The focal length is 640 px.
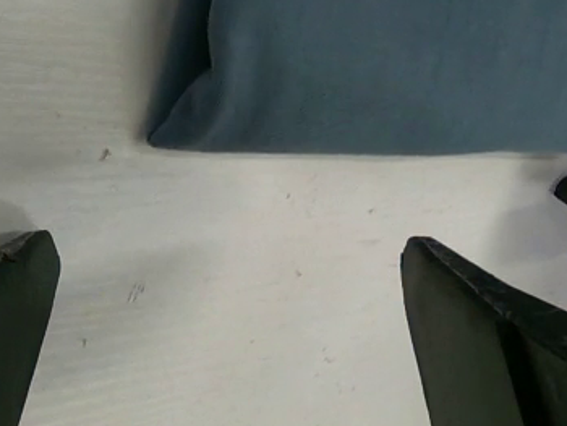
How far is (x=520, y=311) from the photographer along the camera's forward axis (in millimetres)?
98

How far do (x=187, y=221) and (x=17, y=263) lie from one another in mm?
62

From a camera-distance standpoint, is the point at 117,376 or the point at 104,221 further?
the point at 117,376

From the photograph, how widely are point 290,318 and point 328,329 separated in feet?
0.088

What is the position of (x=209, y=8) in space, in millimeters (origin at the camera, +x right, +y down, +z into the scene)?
(-18, -51, 155)

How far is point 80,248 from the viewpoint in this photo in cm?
16.2

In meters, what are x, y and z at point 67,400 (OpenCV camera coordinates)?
(-0.062, 0.054, 0.182)

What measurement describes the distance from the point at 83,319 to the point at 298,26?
97 millimetres

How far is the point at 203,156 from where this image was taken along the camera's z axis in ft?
0.575

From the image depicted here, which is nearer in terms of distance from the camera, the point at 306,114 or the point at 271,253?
the point at 306,114

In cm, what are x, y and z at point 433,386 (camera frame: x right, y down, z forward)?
(3.0, 3.4, 13.0)

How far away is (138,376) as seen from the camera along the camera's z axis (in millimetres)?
197

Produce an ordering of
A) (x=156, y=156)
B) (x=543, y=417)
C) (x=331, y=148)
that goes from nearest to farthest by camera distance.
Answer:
(x=543, y=417) < (x=156, y=156) < (x=331, y=148)

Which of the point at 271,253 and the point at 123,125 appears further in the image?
the point at 271,253

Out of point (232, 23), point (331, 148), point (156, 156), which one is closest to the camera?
point (232, 23)

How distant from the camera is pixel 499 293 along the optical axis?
107 mm

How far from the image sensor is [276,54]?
156mm

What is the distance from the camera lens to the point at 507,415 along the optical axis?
0.092 metres

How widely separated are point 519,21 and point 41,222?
0.177 meters

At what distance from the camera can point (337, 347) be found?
26.8 centimetres

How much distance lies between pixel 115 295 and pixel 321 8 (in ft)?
0.313

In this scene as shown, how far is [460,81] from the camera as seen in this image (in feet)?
0.710
